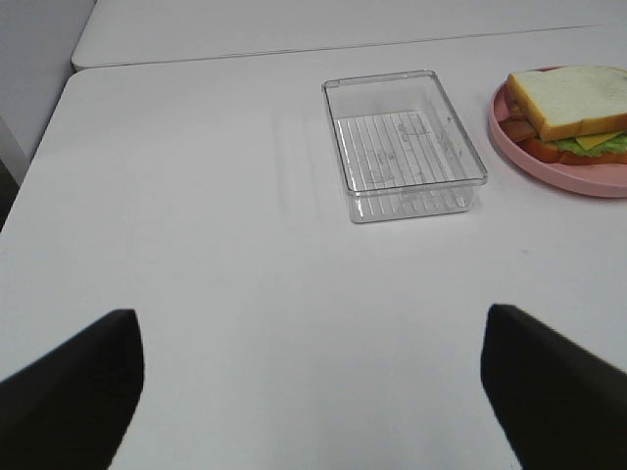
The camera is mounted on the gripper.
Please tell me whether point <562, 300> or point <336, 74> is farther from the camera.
point <336, 74>

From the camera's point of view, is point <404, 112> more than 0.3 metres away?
yes

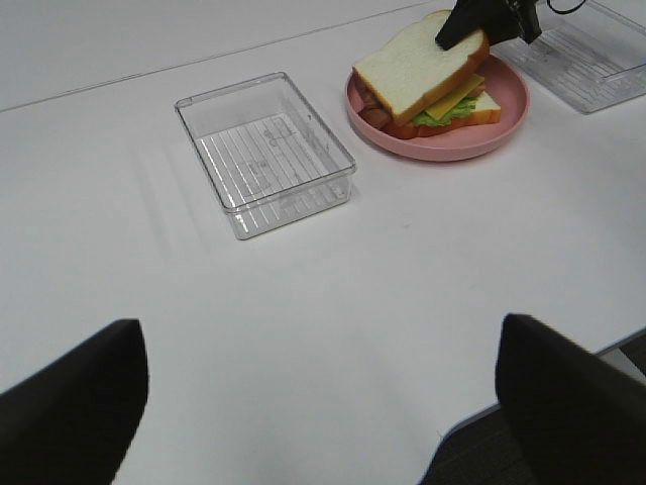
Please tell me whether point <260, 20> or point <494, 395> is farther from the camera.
point <260, 20>

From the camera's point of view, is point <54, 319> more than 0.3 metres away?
yes

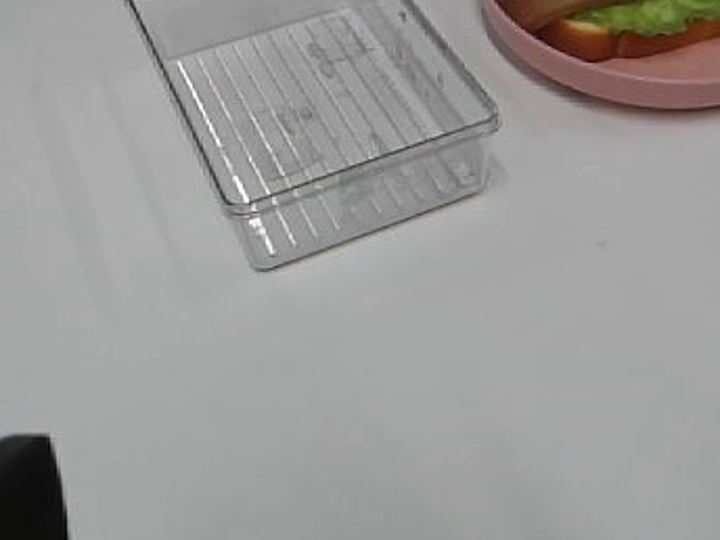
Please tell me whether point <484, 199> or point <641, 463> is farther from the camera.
point <484, 199>

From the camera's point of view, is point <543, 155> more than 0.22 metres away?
yes

